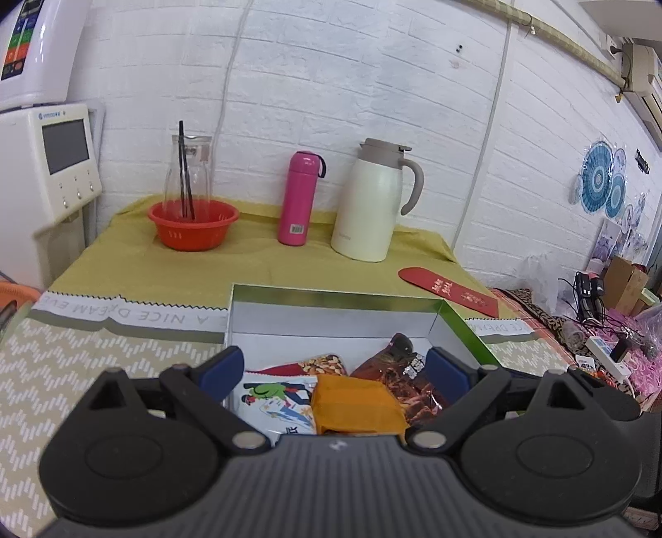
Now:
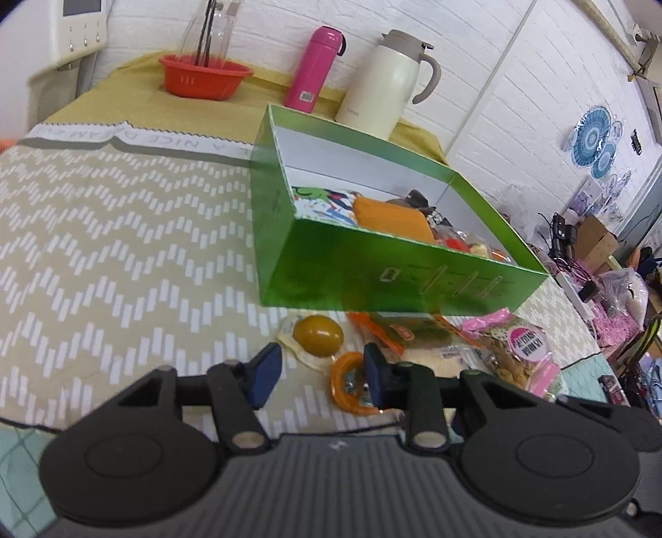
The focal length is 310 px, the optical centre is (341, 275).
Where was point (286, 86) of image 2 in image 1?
[277, 217]
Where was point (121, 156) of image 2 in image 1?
[116, 341]
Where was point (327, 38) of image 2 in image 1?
[304, 165]
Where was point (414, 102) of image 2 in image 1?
[403, 213]
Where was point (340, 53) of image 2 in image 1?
[322, 174]
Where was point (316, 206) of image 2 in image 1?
[271, 405]
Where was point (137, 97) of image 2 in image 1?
[132, 255]
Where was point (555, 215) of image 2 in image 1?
[577, 275]
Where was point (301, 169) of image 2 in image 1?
[278, 334]
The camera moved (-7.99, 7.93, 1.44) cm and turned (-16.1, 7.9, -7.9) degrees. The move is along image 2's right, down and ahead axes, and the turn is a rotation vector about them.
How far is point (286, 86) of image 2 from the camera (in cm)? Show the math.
Same point in image 1: (277, 217)
Lens distortion: too large to triangulate
Depth: about 57.8 cm
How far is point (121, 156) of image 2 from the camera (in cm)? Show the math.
Same point in image 1: (116, 341)
Lens distortion: too large to triangulate
Depth: about 23.1 cm
